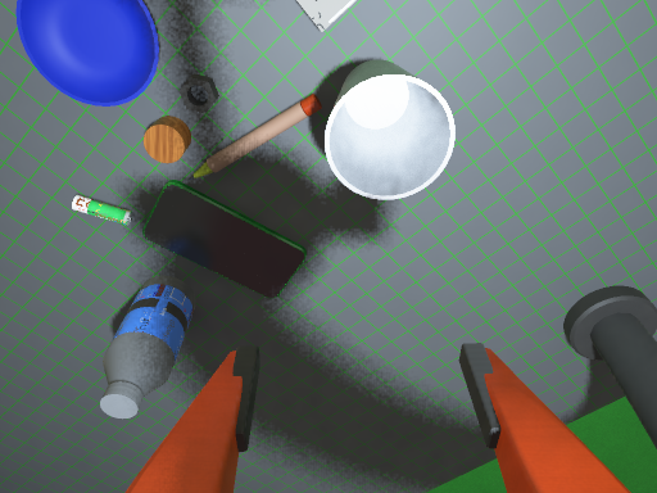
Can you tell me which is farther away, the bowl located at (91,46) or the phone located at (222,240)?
phone
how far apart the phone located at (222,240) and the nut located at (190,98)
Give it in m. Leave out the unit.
0.136
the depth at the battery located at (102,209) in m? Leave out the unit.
0.442
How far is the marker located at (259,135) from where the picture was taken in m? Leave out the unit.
0.404
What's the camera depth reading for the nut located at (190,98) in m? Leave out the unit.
0.393
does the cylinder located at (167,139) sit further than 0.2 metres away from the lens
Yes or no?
Yes
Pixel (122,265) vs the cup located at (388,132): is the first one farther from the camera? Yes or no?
Yes
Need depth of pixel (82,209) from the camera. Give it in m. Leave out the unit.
0.441
